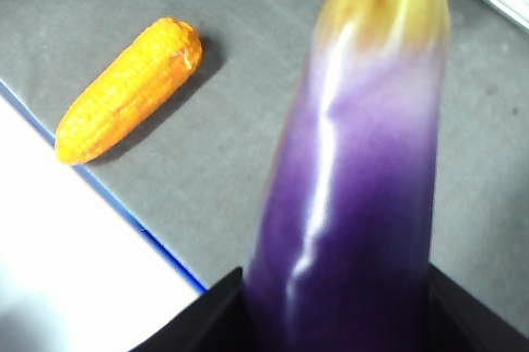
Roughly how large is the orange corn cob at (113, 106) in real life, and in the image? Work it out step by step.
Real size ≈ 13.6 cm
Edges: (60, 160), (193, 27)
Size in pixels = √((193 - 60)² + (160 - 27)²) = 188 px
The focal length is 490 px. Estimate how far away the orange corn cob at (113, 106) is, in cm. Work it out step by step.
Distance = focal length · real size / size in pixels = 490 · 13.6 / 188 = 35.4 cm
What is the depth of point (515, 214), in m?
0.360
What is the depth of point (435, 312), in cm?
10.1
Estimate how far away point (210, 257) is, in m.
0.356
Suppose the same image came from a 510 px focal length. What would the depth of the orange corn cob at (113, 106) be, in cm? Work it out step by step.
Distance = focal length · real size / size in pixels = 510 · 13.6 / 188 = 36.9 cm
